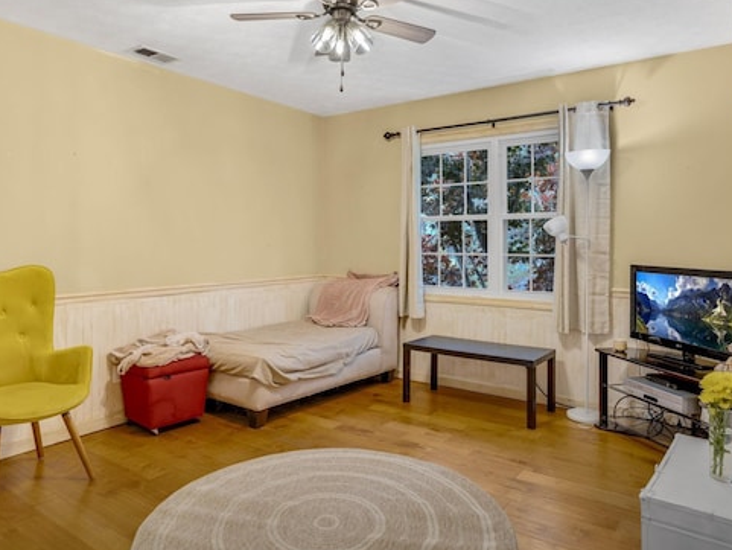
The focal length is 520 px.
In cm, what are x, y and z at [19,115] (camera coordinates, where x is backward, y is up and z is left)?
(-319, 100, 216)

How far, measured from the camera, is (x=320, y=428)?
144 inches

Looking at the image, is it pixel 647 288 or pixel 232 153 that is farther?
pixel 232 153

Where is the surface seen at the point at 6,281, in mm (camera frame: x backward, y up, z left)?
(-3033, -33, 2103)

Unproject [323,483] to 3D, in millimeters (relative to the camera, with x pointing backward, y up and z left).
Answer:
(-2779, -1092, 224)

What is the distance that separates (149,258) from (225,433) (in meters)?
1.44

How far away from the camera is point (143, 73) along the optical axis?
3843 mm

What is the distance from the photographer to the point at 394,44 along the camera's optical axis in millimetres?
3472

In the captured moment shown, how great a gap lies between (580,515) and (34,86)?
395cm

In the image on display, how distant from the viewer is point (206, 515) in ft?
8.06

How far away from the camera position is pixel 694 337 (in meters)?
3.25

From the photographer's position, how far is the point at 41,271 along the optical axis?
3.13m

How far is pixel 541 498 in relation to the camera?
265cm

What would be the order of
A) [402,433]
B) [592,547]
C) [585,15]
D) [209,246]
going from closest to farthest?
[592,547] < [585,15] < [402,433] < [209,246]

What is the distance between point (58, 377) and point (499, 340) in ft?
10.6

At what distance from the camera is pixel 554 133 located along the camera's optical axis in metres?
4.15

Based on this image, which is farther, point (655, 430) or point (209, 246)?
point (209, 246)

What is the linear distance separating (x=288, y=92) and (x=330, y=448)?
3034 mm

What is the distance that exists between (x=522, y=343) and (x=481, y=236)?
0.98m

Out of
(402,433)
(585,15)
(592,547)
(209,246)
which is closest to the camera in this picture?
(592,547)

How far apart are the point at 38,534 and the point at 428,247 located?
11.8ft

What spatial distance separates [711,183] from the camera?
349 centimetres

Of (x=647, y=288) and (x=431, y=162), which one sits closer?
(x=647, y=288)
